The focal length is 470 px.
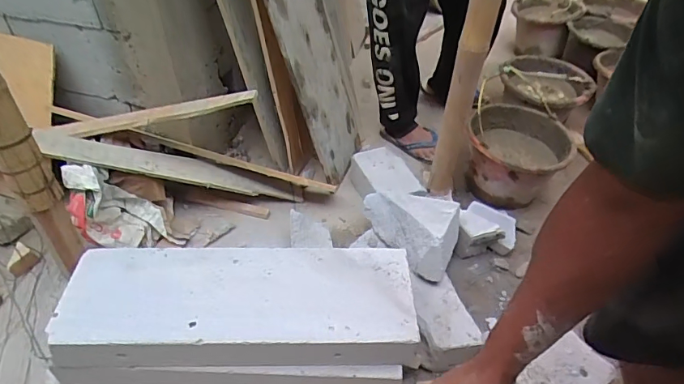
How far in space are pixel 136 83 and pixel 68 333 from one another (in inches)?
29.82

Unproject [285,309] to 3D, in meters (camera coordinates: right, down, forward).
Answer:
(-0.097, 0.203, 0.812)

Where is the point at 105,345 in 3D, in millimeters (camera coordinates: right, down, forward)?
(-385, 250, 766)

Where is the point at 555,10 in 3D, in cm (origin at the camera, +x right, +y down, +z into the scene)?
(92.4, -78.4, 203.6)

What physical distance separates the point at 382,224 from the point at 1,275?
0.952m

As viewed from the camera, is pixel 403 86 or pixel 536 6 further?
pixel 536 6

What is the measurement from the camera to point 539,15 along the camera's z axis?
203.3 centimetres

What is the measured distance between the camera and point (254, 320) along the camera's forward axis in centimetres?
78.8

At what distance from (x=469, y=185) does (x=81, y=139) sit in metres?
1.037

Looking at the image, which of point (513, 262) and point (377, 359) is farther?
point (513, 262)

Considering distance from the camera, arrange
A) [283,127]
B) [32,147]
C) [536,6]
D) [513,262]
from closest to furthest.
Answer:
1. [32,147]
2. [513,262]
3. [283,127]
4. [536,6]

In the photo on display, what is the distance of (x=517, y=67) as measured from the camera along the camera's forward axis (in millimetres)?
1560

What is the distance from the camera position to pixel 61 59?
4.416 ft

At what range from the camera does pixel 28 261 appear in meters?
1.189

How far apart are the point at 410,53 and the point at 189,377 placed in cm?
99.9

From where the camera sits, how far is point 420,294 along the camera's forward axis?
3.230ft

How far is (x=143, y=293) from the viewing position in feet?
2.715

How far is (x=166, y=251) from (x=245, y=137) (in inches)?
30.79

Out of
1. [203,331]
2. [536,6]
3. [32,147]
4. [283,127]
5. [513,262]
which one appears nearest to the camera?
[203,331]

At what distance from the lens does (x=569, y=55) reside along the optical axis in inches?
70.53

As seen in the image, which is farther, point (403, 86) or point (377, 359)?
point (403, 86)

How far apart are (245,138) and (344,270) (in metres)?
0.879

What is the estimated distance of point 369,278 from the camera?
87.1 centimetres
